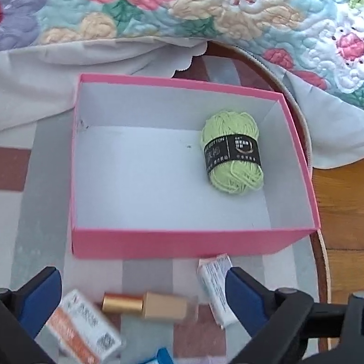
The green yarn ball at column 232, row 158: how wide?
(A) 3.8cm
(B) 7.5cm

B

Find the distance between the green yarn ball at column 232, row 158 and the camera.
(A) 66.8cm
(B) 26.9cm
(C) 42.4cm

C

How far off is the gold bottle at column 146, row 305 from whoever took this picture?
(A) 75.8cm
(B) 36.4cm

B

